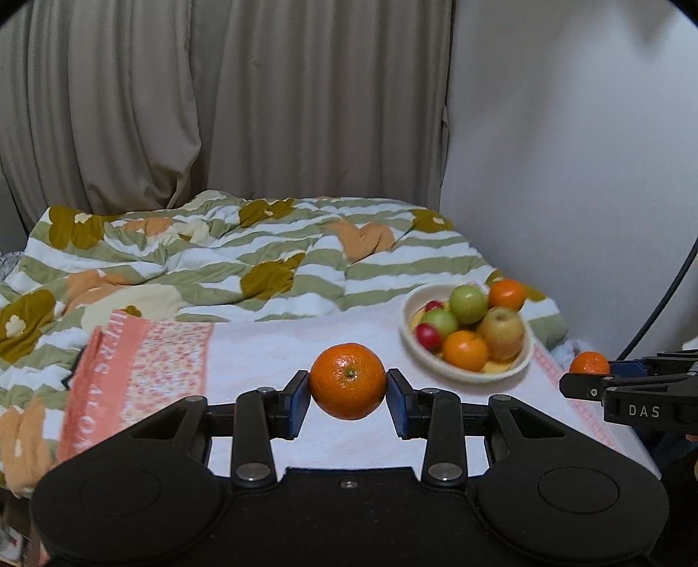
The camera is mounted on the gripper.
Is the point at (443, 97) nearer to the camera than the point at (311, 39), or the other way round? The point at (311, 39) is closer.
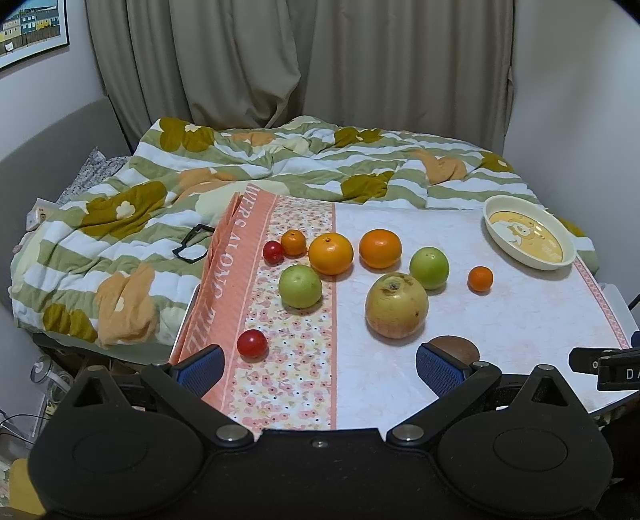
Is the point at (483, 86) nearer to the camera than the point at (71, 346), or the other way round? The point at (71, 346) is closer.
